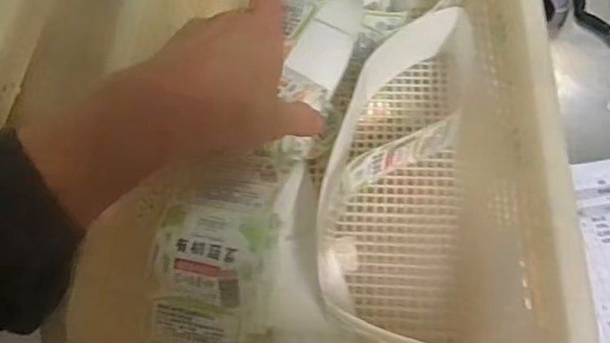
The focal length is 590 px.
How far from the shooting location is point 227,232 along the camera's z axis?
0.963ft

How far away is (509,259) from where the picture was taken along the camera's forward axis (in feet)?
1.087

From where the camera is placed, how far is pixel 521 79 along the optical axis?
0.343 metres

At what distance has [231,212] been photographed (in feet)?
0.986

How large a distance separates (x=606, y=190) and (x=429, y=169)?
132 mm

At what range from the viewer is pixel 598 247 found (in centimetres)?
40.1

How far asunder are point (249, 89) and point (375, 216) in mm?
148

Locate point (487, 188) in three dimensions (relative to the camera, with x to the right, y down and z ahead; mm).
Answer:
(113, 10, 363)

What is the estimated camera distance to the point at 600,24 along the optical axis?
491 mm

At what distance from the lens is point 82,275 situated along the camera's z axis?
30.8 centimetres

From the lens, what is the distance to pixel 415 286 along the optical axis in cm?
37.9

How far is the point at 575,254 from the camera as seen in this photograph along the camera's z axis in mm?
288

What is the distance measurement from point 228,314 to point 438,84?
0.242 metres

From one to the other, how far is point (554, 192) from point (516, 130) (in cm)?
5.1

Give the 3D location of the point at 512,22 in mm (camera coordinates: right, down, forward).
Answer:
(130, -94, 362)

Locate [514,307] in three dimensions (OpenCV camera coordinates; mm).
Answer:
(113, 72, 318)
